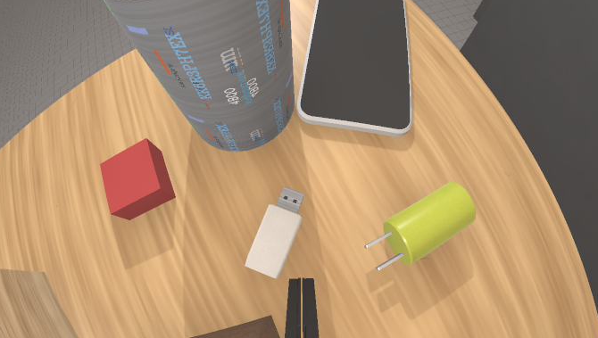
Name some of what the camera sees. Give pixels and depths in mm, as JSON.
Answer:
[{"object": "can", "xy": [212, 45], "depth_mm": 85}, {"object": "cube", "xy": [18, 326], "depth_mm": 94}, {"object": "USB stick", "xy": [276, 234], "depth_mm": 149}, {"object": "block", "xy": [137, 180], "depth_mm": 146}, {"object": "phone", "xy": [358, 59], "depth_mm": 184}, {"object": "charger", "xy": [427, 224], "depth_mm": 132}]

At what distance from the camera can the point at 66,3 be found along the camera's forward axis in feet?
4.90

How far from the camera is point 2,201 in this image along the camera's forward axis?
0.542ft

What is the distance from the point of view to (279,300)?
0.15 meters

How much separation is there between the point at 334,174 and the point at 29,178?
239 millimetres

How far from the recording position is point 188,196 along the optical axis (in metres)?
0.17

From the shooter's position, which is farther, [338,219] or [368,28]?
[368,28]

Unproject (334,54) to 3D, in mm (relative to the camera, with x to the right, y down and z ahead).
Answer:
(23, -76, 186)

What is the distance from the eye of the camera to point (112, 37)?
130.8 centimetres

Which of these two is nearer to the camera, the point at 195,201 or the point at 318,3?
the point at 195,201

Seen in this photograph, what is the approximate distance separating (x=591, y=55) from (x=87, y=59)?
1938 mm

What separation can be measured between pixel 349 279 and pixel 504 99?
565 millimetres

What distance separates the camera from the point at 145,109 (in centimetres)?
18.5

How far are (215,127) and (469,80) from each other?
18.1 centimetres

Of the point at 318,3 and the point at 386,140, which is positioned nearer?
the point at 386,140

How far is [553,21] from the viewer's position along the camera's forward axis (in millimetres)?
307

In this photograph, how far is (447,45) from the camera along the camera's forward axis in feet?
0.66

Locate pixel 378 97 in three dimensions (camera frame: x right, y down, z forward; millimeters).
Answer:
(49, -44, 175)
